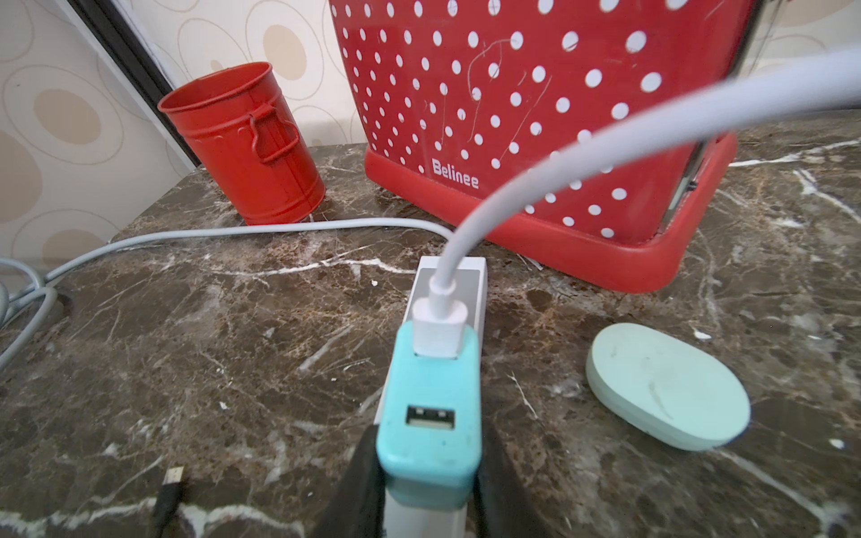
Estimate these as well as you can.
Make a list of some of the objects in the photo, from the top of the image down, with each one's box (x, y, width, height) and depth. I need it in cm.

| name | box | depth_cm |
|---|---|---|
| red polka dot box | [330, 0, 431, 293] | 17.8 |
| red metal cup | [158, 62, 167, 163] | 24.1 |
| mint green oval case | [587, 323, 163, 128] | 12.8 |
| black usb cable | [153, 466, 31, 72] | 15.8 |

